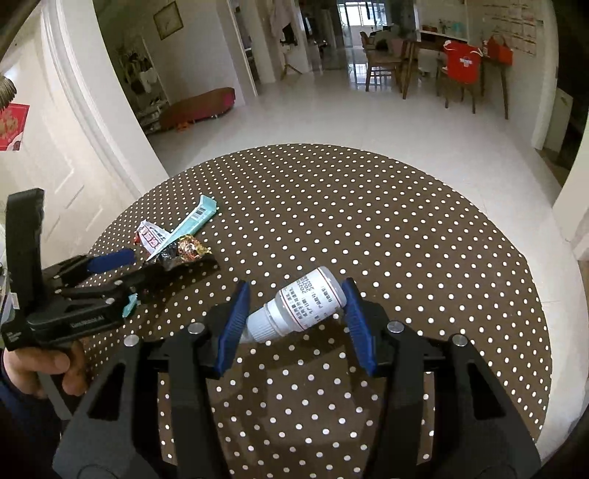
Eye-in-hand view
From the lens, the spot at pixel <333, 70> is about 3.43 meters away.
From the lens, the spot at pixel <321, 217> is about 0.19 meters away.
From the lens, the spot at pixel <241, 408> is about 0.10 meters away.
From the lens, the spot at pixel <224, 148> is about 1.97 meters away.
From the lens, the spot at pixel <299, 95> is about 2.63 meters away.
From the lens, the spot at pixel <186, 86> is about 2.67 meters away.
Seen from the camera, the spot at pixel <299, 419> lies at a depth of 0.10 meters.
